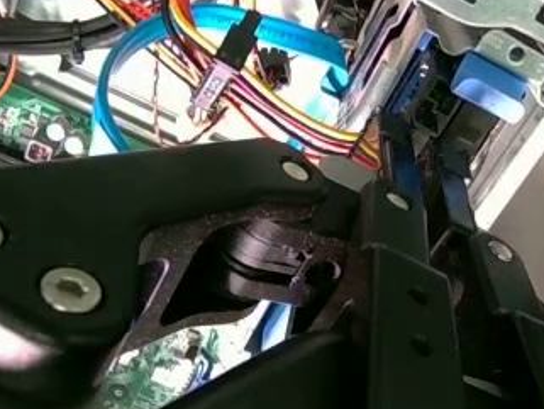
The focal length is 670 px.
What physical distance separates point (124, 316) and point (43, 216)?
0.016m

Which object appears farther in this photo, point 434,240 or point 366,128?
point 366,128

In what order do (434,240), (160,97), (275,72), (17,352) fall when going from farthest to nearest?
1. (160,97)
2. (275,72)
3. (434,240)
4. (17,352)

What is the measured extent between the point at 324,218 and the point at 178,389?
31.3cm

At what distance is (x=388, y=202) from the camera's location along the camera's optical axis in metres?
0.114

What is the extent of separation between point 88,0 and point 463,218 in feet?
0.768

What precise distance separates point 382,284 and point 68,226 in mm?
40

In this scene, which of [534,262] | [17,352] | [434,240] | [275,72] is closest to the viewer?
[17,352]

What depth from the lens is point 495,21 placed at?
0.130 m

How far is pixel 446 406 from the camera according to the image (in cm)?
7.3

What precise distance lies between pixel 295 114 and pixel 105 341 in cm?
9.5

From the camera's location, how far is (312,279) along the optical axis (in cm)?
11.5

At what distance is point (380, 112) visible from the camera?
16.2 centimetres

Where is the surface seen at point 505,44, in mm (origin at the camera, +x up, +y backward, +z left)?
(35, -142, -51)

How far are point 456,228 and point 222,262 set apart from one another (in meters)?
0.045

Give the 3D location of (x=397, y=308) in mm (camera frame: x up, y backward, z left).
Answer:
(-13, -86, -16)

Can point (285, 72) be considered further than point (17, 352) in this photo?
Yes

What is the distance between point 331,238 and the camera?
0.111 m

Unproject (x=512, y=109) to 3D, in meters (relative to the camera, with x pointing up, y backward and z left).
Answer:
(0.021, -0.145, -0.054)

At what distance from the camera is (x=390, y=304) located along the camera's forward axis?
86 millimetres

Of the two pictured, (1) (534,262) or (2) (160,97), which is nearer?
(1) (534,262)

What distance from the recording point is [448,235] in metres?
0.125

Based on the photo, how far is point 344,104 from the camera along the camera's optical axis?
0.212 meters
